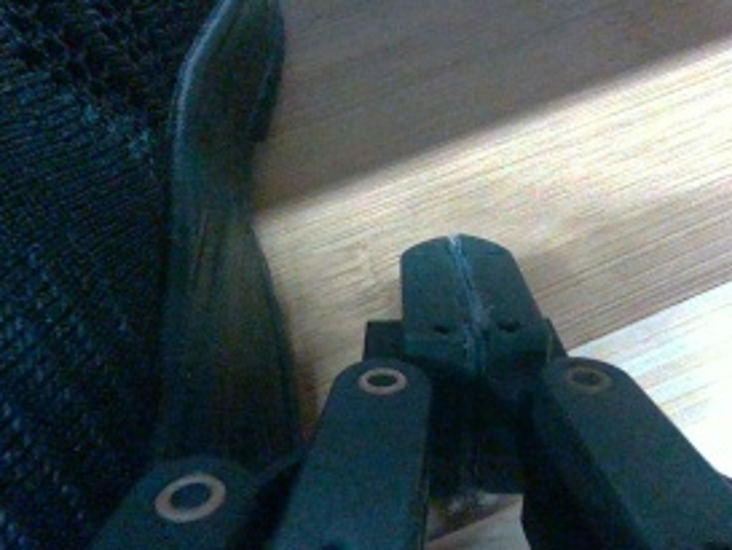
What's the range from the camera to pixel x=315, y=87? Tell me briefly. Roughly 16.0 centimeters.
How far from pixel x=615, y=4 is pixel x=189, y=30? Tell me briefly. Straight line: 11.7 centimeters.
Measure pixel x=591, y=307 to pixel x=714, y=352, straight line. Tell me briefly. roughly 2.3 centimeters
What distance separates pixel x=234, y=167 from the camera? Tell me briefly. About 12.7 centimeters.
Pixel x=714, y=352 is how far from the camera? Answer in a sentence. The camera is 10.3 centimeters from pixel x=714, y=352.
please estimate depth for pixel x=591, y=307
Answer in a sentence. The camera is 11.2 centimeters from pixel x=591, y=307.
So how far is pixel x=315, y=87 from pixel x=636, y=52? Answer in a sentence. I'd say 8.5 centimeters.
